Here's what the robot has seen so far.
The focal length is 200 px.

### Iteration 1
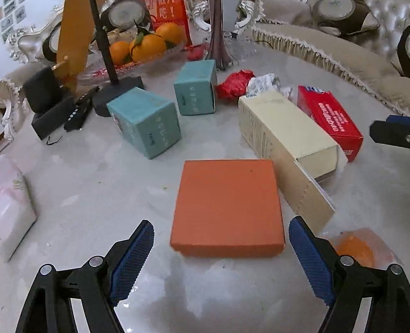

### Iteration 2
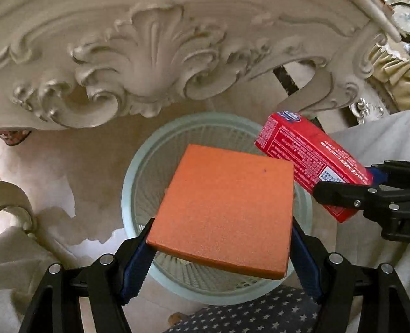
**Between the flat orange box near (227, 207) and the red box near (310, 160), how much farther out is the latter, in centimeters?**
3.6

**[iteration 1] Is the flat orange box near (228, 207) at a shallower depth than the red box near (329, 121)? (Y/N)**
Y

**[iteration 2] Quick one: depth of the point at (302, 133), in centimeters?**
13.6

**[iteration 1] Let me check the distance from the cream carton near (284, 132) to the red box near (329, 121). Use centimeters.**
6.6

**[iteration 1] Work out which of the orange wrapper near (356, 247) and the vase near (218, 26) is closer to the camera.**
orange wrapper

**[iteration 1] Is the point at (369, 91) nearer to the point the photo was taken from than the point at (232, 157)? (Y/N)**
N

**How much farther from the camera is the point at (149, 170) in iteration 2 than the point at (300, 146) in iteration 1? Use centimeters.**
12.2

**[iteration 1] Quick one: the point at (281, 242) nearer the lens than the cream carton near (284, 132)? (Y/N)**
Y

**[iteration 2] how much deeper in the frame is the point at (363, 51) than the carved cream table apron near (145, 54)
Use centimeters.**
7.3

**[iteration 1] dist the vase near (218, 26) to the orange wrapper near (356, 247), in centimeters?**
39.9

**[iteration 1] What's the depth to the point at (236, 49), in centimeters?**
39.4

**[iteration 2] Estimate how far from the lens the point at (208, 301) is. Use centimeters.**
17.9

